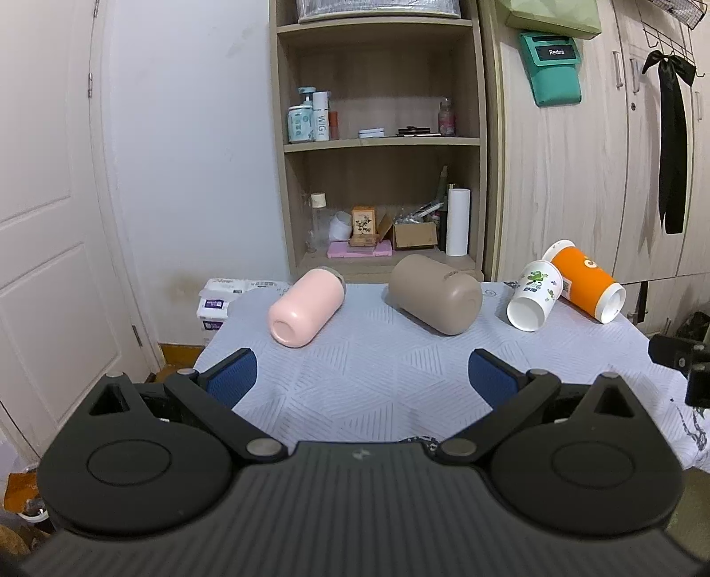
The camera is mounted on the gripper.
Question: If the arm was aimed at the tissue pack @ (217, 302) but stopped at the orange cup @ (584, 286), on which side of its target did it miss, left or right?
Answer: Right

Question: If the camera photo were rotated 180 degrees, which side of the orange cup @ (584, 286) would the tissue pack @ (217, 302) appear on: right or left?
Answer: Right

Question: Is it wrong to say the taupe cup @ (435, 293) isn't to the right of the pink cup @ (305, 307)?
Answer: Yes

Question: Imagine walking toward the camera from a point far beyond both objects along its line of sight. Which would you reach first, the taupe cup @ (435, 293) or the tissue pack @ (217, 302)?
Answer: The tissue pack

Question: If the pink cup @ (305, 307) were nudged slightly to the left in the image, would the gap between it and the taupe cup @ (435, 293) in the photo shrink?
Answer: No

